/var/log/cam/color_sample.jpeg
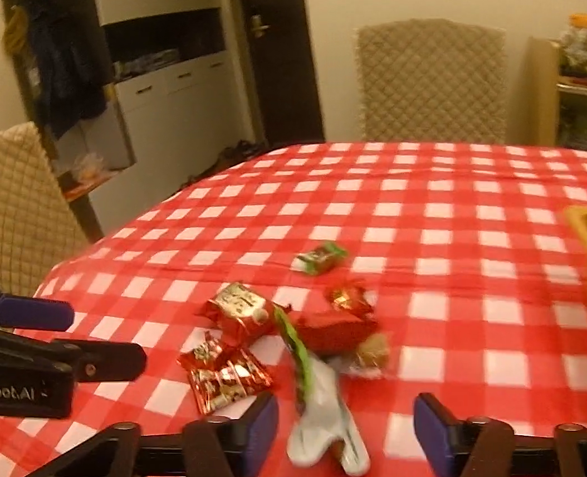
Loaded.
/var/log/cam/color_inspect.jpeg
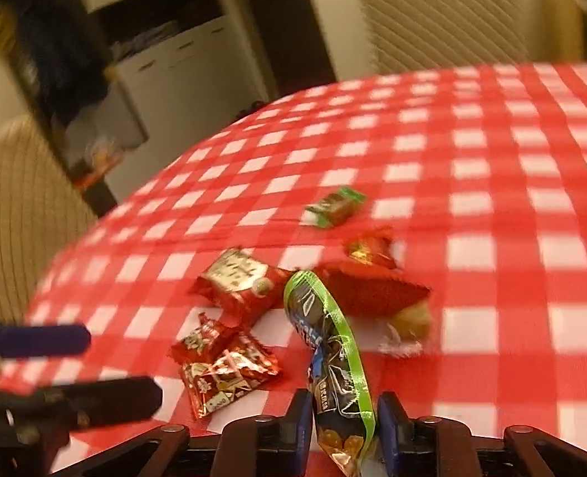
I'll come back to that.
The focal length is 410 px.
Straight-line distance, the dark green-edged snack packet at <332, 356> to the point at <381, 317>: 57 mm.
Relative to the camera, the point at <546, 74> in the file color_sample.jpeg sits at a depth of 891 mm.
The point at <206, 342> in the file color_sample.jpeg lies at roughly 279 mm from the camera.
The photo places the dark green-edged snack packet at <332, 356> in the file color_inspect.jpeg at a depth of 139 mm.
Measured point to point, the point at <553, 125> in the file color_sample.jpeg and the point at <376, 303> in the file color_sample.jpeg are 868 mm apart.
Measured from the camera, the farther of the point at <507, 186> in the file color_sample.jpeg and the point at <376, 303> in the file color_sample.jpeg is the point at <507, 186> in the file color_sample.jpeg.
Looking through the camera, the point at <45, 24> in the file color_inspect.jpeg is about 1668 mm away.
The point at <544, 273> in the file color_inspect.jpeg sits 193 mm from the camera.
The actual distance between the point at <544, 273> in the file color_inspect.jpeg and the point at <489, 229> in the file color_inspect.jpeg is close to 50 mm.
